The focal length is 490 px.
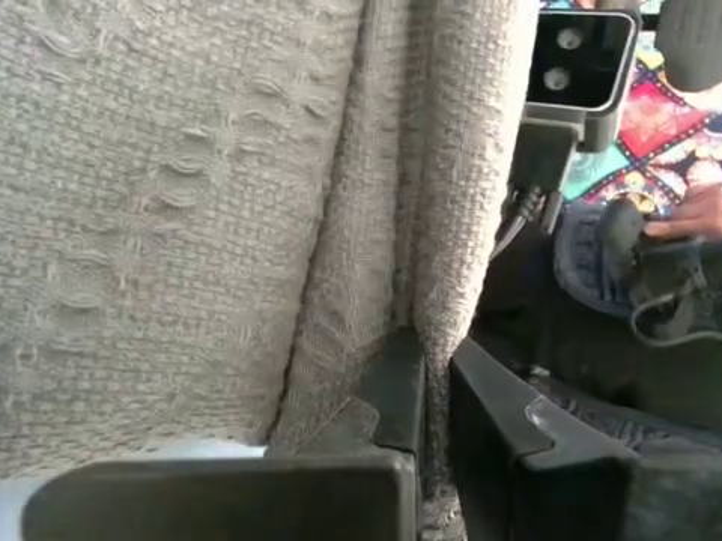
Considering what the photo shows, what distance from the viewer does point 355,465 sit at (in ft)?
0.12

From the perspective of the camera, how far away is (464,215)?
9.7 centimetres

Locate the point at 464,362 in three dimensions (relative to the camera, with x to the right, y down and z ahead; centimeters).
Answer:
(1.9, 1.7, 8.8)

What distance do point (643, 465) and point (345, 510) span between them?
0.02 meters

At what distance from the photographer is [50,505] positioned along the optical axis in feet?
0.12

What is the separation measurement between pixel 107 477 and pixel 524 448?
0.147ft

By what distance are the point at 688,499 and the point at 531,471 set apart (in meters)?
0.02

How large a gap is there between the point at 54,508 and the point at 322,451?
0.03m

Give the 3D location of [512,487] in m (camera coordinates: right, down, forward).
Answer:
(0.018, 0.026, 0.058)

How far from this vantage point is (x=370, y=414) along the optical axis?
69 millimetres

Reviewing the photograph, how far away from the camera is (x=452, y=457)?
89mm

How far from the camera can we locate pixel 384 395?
0.07m

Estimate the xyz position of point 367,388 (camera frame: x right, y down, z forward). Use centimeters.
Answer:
(0.1, 1.9, 7.9)

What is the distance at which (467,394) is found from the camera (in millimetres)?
77

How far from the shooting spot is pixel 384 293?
4.39 inches

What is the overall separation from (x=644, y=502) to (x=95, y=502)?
4.1 centimetres

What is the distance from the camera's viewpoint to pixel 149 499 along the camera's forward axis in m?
0.04
